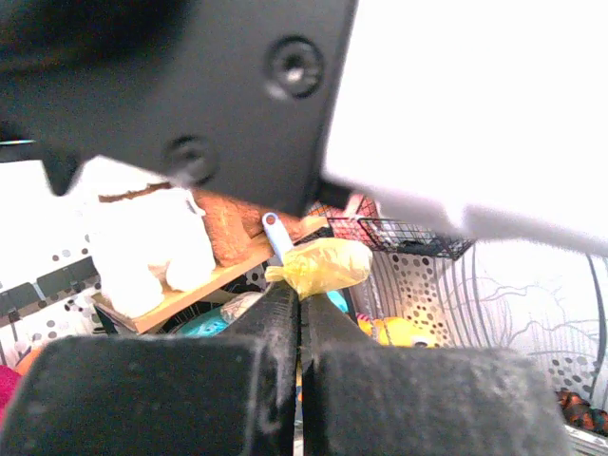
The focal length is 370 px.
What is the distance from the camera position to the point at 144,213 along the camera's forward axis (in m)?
0.403

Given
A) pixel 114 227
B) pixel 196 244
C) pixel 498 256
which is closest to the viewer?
pixel 114 227

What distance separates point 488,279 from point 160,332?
1.785 ft

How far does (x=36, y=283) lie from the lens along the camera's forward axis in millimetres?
493

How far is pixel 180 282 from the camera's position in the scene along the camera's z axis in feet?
1.367

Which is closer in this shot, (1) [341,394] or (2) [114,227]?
(1) [341,394]

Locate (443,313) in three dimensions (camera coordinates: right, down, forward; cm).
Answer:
(27.4, 15.8, 72.6)

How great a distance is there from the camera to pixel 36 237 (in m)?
0.512

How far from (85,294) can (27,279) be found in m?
0.078

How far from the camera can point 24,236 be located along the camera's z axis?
503 mm

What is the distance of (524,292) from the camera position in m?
0.579

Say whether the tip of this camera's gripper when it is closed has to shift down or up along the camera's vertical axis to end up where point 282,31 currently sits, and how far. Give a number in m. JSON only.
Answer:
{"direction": "up", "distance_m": 0.043}

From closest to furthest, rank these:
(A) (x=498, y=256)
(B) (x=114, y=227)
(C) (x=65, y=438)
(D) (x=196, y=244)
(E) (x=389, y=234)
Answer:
(C) (x=65, y=438), (B) (x=114, y=227), (D) (x=196, y=244), (E) (x=389, y=234), (A) (x=498, y=256)

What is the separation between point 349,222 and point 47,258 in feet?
1.424

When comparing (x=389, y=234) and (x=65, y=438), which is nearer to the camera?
(x=65, y=438)

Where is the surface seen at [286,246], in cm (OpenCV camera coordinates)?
(-2.2, 1.6, 46.1)

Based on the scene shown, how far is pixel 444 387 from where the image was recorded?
0.106ft

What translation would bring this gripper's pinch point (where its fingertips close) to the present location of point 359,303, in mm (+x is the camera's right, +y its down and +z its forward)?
(104, 113, 534)

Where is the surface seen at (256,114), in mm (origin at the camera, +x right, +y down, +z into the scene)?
(-7, -18, 55)

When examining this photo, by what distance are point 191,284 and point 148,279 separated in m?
0.046

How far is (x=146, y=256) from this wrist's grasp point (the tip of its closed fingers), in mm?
319

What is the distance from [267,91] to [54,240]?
590 millimetres

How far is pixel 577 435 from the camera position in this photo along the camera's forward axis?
509 mm

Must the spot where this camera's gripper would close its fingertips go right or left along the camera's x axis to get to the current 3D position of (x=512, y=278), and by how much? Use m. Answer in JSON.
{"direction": "right", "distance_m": 0.335}

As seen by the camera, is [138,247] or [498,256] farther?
[498,256]

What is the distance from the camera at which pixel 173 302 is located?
0.398m

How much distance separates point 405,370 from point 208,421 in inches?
0.69
